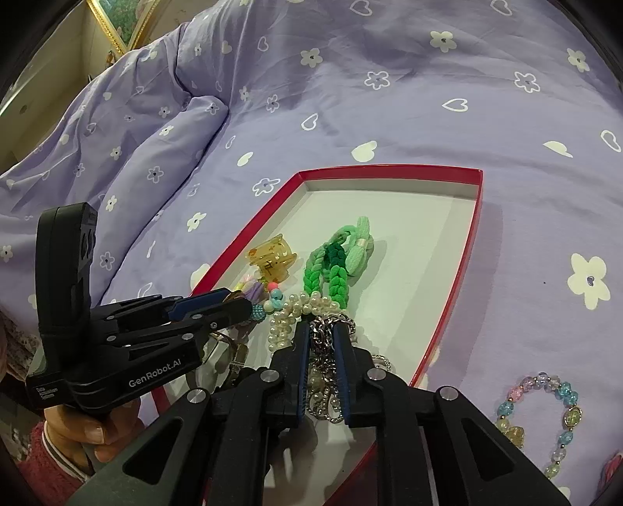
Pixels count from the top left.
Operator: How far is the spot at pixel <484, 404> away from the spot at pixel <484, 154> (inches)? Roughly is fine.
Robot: Somewhere around 8 in.
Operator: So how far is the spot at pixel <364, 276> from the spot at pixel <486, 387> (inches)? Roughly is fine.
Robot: Somewhere around 4 in.
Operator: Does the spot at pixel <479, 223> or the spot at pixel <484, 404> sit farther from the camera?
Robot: The spot at pixel <479, 223> is the farther one.
